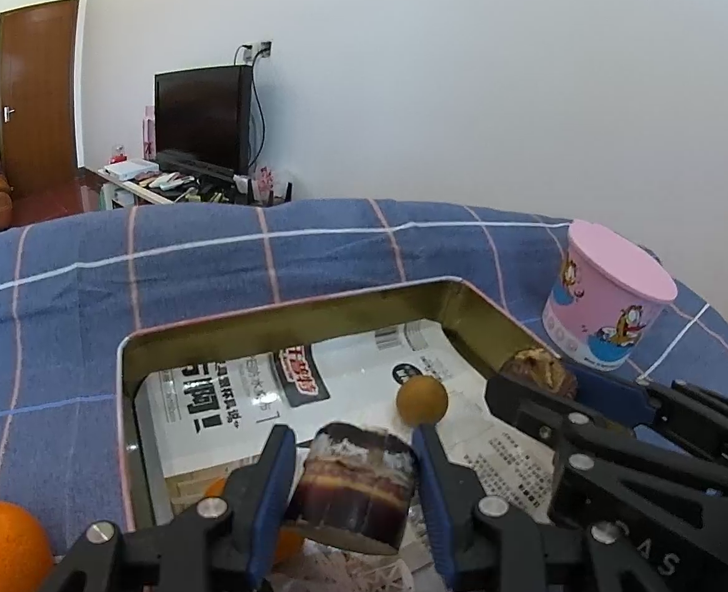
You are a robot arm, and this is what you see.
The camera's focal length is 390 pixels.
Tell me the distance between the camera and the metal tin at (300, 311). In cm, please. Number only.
19.8
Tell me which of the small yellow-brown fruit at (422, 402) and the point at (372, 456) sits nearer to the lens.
point at (372, 456)
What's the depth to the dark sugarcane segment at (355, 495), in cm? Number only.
8.3
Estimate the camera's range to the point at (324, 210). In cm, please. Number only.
26.9
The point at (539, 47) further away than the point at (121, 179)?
no
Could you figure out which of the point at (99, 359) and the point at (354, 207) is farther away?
point at (354, 207)
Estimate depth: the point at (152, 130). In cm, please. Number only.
174.8
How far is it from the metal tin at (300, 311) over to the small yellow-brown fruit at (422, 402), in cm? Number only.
7.8
